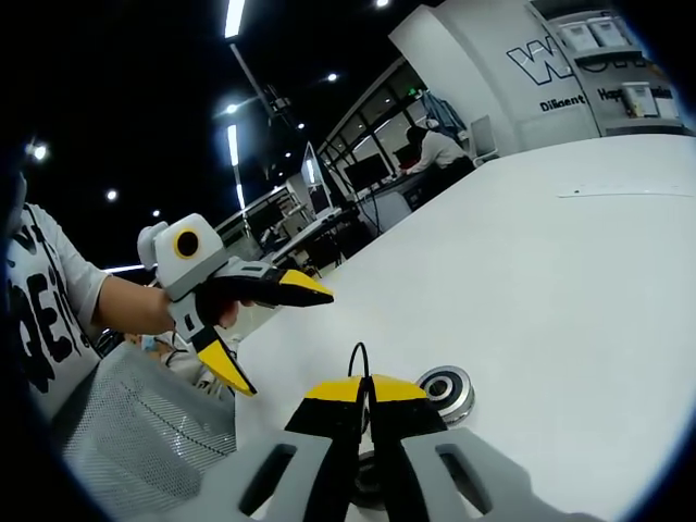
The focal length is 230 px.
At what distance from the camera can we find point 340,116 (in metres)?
3.705

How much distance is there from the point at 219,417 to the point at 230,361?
7.17 inches

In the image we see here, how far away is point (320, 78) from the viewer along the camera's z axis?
2508 millimetres

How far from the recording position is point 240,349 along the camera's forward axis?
433mm

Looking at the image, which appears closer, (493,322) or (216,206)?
(493,322)

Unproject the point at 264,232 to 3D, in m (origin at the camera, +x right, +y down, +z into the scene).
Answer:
(-1.452, -0.554, 3.344)

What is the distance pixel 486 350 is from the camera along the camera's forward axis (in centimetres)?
15.2

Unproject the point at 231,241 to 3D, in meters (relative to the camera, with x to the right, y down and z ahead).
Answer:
(-2.791, -0.568, 4.493)

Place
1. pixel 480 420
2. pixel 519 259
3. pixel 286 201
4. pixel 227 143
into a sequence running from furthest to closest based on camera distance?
pixel 286 201 → pixel 227 143 → pixel 519 259 → pixel 480 420

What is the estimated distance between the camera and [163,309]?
186 millimetres

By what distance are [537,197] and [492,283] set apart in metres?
0.252

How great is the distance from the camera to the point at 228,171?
11.298ft

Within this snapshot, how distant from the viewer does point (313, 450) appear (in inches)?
1.87

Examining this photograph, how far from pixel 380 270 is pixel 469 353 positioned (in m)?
0.275

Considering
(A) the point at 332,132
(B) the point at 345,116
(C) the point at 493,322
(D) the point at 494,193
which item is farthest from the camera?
(A) the point at 332,132

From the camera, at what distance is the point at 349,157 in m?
4.412

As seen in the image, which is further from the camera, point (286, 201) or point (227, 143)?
point (286, 201)

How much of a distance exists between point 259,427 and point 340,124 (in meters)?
4.697

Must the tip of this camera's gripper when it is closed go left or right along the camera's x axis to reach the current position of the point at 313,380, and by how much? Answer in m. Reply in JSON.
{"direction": "left", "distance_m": 0.054}

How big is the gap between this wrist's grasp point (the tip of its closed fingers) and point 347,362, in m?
0.117

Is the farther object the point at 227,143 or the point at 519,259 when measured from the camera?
the point at 227,143

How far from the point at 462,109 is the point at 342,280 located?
7.587 feet

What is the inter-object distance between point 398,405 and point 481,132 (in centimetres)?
232.1

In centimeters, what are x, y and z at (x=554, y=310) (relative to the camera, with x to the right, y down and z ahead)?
(15.9, 3.5, 13.5)

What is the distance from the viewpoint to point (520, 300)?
0.171 m

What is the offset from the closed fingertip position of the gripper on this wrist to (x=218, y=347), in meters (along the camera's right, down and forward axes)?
(-0.110, -0.002, 0.018)

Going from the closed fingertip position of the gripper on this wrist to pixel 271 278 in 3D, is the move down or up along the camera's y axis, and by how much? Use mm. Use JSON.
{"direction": "up", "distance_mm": 52}
